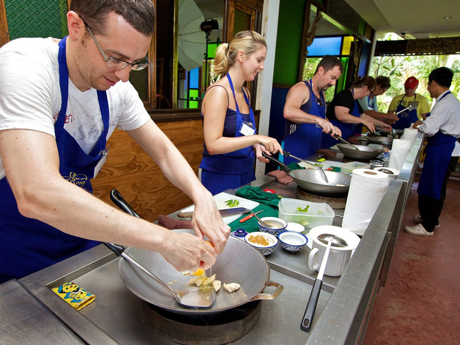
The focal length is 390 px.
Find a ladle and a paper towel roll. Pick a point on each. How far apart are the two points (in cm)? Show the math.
Ladle: pixel (179, 295), depth ≈ 91.6 cm
Paper towel roll: pixel (363, 198), depth ≈ 122.0 cm
Gap in the image plane ≈ 57.6 cm
Depth gap = 122.0 - 91.6 = 30.4 cm
Straight-line distance = √(gap in the image plane² + depth gap²) = √(57.6² + 30.4²) = 65.1 cm
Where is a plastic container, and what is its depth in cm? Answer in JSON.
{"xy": [307, 217], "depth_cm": 129.6}
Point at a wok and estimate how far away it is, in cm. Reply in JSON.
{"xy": [221, 268], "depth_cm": 102.5}
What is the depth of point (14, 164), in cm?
76.3
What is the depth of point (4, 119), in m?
0.774
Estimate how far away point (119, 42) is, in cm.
87.8
